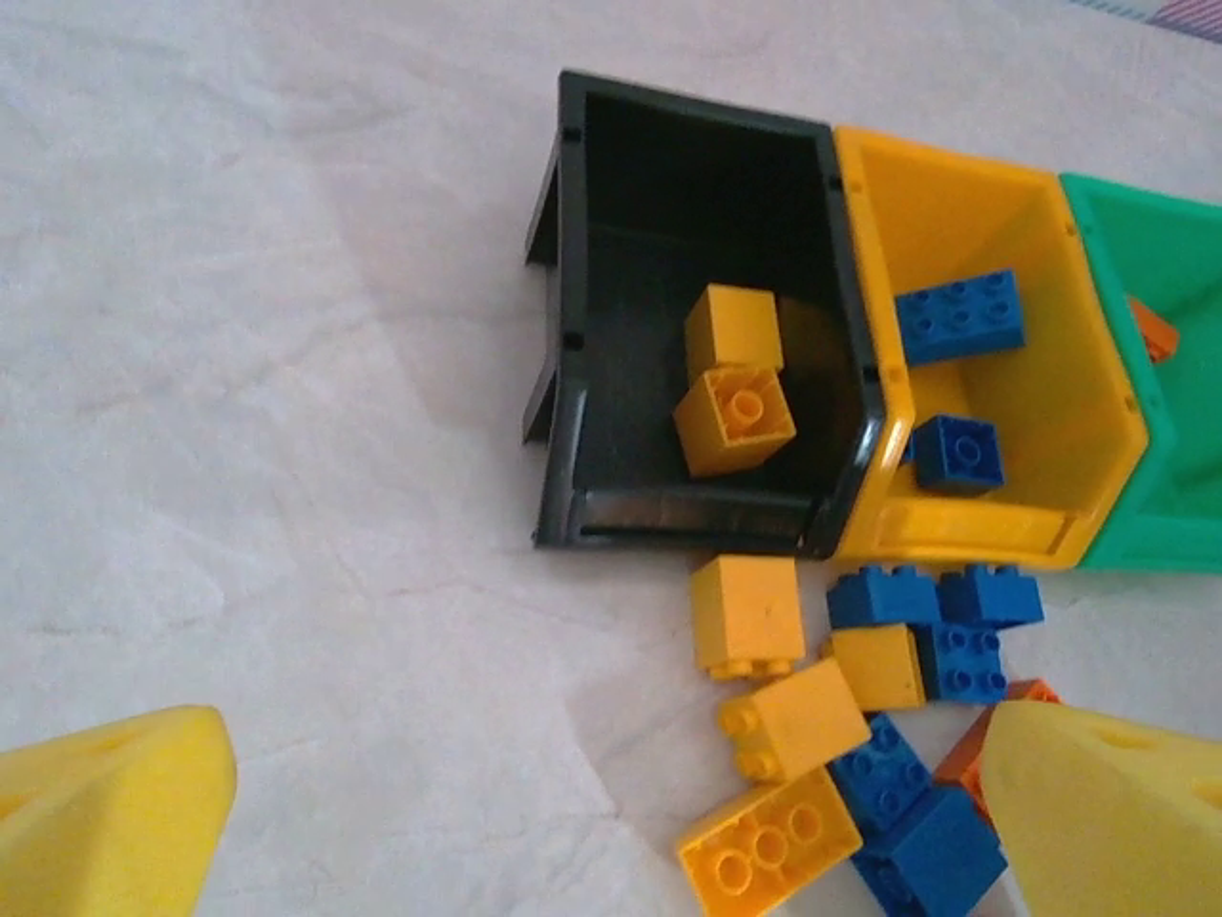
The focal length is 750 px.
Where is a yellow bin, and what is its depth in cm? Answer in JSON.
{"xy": [1041, 411], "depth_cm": 34.0}
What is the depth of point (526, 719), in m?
0.27
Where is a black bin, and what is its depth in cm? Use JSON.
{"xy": [573, 383], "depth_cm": 24.3}
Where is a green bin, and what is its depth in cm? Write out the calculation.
Position in the image: (1165, 239)
Edges: (1140, 190), (1140, 570)
Apparent size = 570 - 190 = 380 px
Real size ~ 18.4 cm
Depth = focal length * real size / apparent size = 750 * 18.4 / 380 = 36.3 cm
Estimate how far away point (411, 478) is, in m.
0.30
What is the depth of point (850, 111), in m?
0.45
